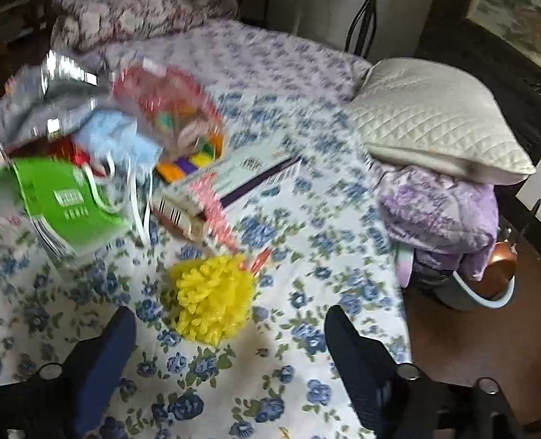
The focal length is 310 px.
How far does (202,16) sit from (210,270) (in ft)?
4.598

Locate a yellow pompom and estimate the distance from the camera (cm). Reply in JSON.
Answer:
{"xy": [212, 297], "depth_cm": 12.9}

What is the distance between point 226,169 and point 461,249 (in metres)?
0.369

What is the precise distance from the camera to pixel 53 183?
0.425ft

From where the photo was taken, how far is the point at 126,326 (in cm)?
9.2

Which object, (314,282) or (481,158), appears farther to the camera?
(481,158)

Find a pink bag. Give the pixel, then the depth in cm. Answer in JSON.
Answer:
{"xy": [170, 106], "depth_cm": 17.8}

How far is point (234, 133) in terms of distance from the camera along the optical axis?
0.284 meters

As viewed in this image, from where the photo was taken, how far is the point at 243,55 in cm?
97.6

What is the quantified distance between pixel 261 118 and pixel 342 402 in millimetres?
268

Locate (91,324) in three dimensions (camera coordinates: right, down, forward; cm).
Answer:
(-10.1, 6.0, 14.5)

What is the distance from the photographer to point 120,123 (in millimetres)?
178

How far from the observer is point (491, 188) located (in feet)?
1.528

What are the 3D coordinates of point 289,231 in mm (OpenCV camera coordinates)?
(13, 8, 213)

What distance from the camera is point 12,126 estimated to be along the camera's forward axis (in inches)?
5.09

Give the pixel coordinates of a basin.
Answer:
(478, 284)

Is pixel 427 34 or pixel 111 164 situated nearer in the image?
pixel 111 164

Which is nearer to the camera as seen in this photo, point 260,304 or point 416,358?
point 260,304

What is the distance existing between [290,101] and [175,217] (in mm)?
229

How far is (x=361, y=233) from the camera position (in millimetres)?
221

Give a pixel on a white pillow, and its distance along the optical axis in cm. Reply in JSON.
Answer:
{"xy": [438, 122], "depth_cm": 42.6}
